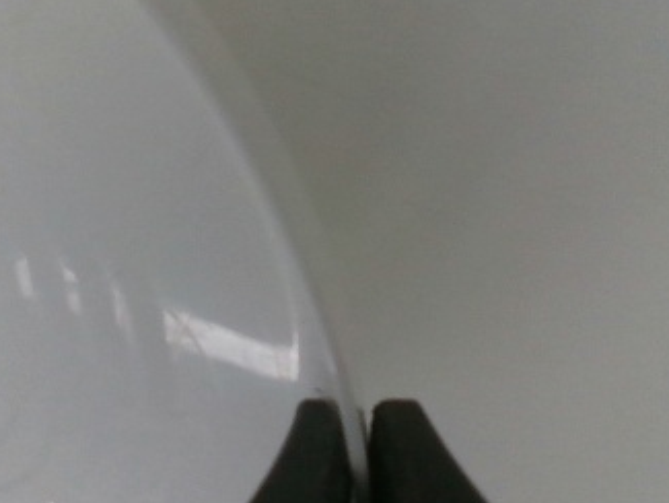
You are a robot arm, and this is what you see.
1. How far away does the point at (110, 347) sit from the point where this was shot?
approximately 12.8 cm
2. Determine whether the point at (130, 499) is positioned at a distance of less than 30 cm from the camera.
yes
3. Depth of the point at (138, 429) from the viewer?
approximately 13.1 cm
4. How far are the point at (110, 347) and the point at (130, 499) from each other?
approximately 2.5 cm
